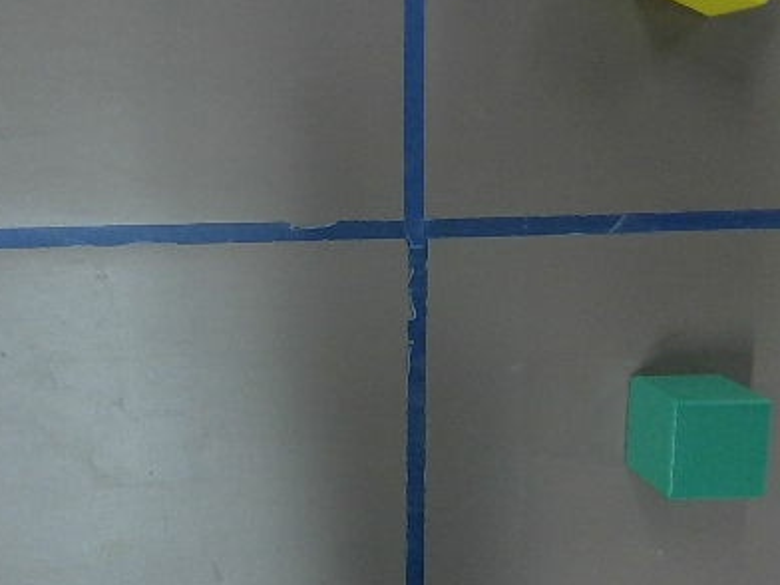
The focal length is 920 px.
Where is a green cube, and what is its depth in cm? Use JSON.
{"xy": [699, 436], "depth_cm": 43.9}
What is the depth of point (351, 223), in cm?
46.4
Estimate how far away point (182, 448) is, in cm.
47.8
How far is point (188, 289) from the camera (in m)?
0.465
